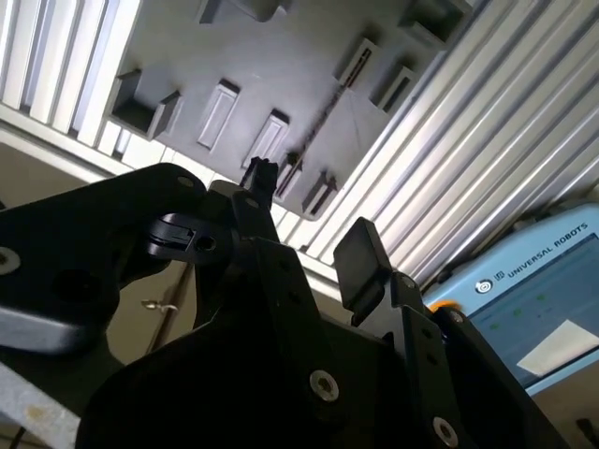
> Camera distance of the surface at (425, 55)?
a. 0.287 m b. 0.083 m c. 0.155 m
a
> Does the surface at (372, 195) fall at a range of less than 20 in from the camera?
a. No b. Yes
b
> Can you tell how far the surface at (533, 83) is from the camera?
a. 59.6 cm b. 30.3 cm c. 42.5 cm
b
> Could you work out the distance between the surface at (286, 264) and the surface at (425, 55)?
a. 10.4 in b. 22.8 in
a
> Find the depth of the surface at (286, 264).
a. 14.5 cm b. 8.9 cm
b
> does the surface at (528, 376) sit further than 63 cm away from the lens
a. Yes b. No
b
